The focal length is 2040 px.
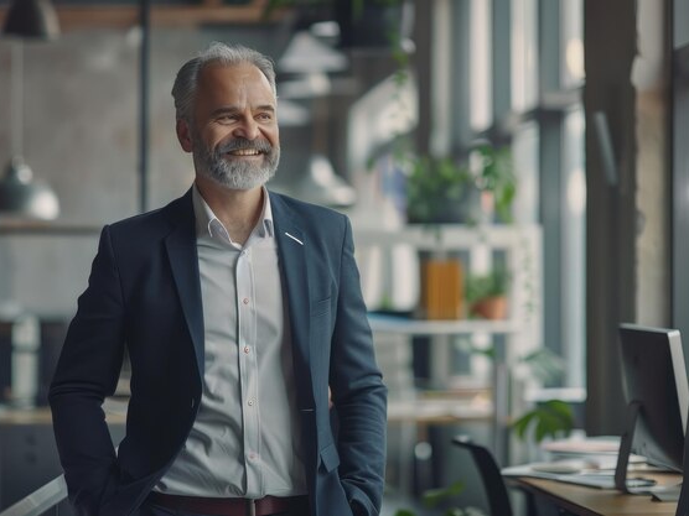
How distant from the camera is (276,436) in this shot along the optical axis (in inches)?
145

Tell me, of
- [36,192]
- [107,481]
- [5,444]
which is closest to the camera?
[107,481]

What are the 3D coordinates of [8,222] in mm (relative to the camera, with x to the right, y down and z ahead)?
(-2782, -297, 16831)

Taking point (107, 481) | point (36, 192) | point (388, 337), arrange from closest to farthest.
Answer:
point (107, 481), point (388, 337), point (36, 192)

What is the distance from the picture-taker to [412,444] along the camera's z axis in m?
11.2

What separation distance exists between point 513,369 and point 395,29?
80.0 inches

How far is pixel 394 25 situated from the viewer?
10574 mm

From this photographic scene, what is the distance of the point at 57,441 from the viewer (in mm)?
3751

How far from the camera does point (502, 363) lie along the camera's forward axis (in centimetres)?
930

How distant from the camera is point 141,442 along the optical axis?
3.69m

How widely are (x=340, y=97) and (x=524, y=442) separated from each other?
10.4 metres

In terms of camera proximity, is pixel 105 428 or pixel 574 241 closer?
pixel 105 428

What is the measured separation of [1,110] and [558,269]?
8.65 metres

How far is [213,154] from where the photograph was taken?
3.72 m

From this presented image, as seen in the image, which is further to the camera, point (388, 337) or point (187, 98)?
point (388, 337)

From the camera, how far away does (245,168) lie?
12.2 ft

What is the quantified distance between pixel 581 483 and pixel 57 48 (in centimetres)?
1310

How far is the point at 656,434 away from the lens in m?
5.53

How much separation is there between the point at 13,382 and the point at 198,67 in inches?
339

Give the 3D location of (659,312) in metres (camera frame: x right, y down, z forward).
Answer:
(1.02, 0.18, 6.60)

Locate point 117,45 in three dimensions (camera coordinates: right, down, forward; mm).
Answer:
(-2046, -1917, 18311)

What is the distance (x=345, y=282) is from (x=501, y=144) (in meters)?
7.79

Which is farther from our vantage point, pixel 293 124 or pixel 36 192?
pixel 293 124
